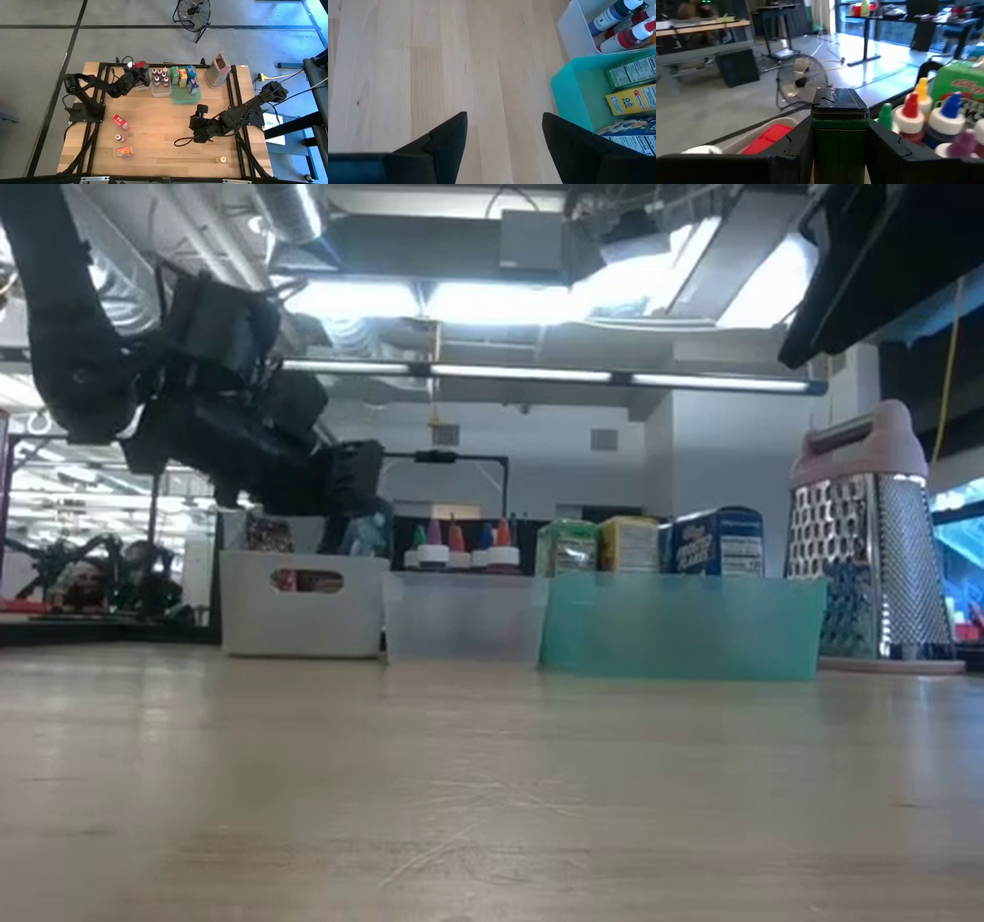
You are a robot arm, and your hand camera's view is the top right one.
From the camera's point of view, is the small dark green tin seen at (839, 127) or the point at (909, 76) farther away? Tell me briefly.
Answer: The point at (909, 76), I'd say.
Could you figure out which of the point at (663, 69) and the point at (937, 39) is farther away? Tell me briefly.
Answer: The point at (937, 39) lies farther out.
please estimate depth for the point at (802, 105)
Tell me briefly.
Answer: Around 1.73 m.
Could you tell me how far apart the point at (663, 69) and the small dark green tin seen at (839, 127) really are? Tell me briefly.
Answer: The distance is about 3.00 m.
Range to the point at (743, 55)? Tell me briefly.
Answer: Approximately 2.30 m.
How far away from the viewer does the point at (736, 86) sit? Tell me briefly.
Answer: Roughly 2.39 m.
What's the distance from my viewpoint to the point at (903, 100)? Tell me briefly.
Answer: Around 0.34 m.
